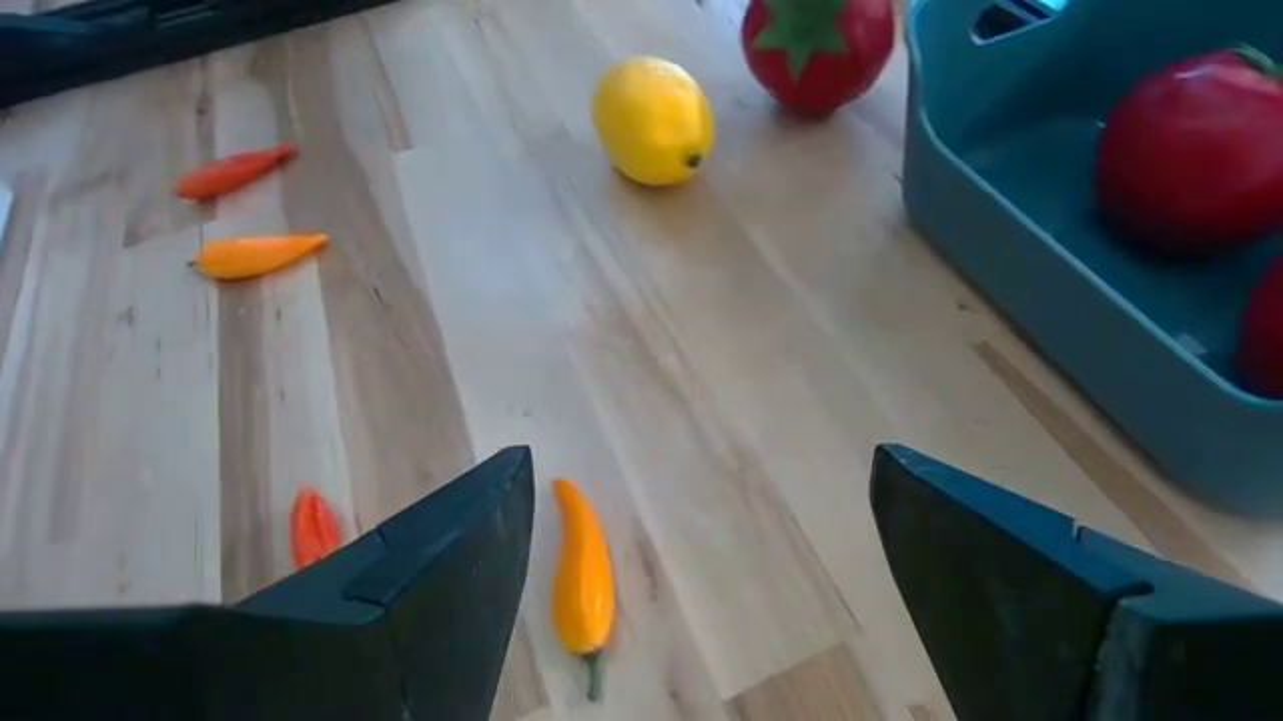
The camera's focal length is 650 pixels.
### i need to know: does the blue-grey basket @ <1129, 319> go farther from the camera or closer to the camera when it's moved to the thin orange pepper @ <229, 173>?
farther

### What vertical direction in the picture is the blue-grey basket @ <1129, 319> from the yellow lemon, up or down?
down

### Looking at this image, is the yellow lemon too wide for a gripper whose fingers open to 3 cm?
yes

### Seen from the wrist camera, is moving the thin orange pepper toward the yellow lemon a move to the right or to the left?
right

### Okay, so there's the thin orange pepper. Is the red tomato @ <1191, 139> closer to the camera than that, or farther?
closer

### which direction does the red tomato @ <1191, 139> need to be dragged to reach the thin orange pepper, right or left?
left

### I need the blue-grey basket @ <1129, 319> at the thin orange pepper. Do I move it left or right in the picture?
left

